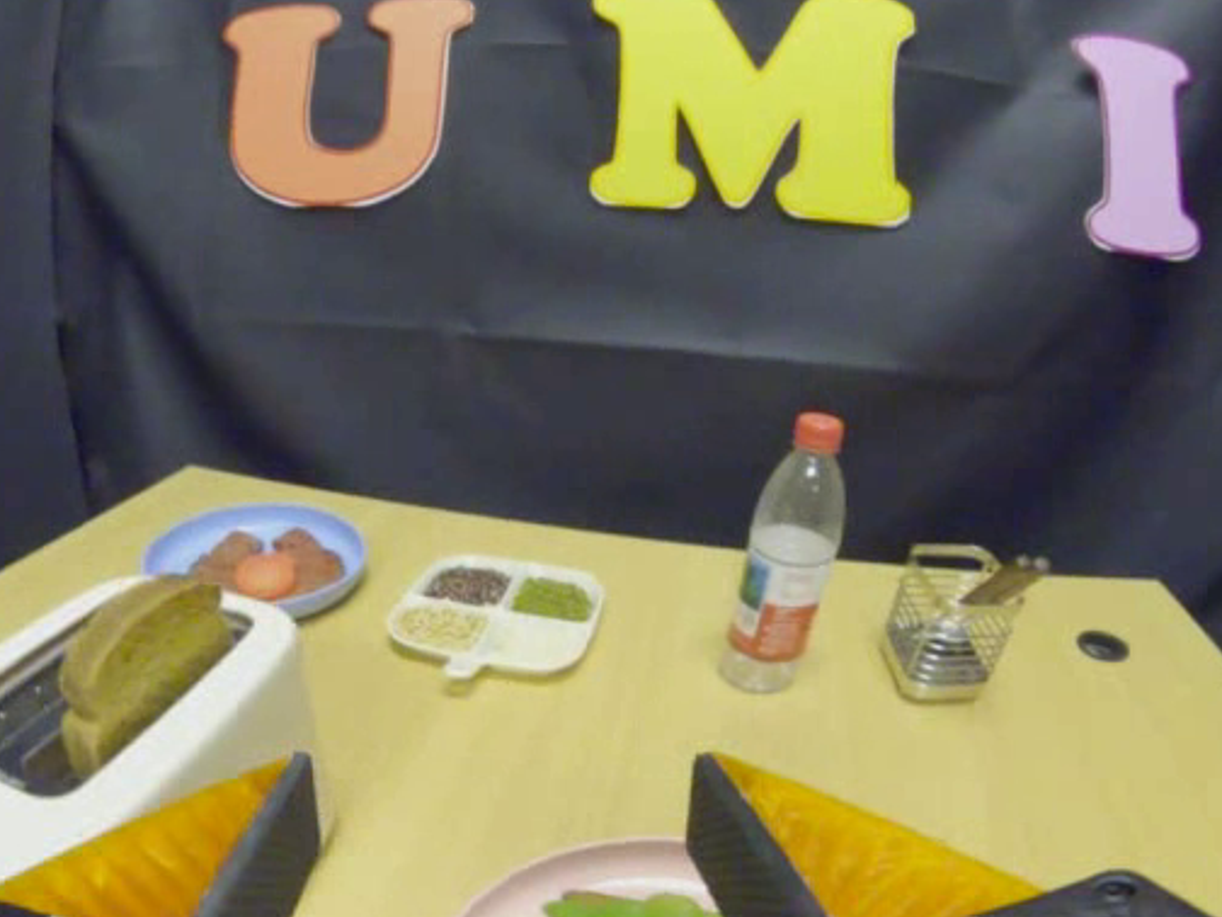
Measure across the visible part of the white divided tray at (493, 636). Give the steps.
Physical size ≈ 16.0 cm
Opposite edges: (393, 605), (592, 636)
Size in pixels = √((592 − 393)² + (636 − 605)²) = 201 px
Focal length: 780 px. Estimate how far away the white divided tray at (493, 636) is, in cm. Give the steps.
Distance = focal length × physical size ÷ size in pixels = 780 × 16.0 ÷ 201 = 62.1 cm
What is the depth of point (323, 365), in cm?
92.1
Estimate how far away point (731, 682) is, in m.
0.535
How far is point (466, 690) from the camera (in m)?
0.526
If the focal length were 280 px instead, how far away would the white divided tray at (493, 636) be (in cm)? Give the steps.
Distance = focal length × physical size ÷ size in pixels = 280 × 16.0 ÷ 201 = 22.3 cm
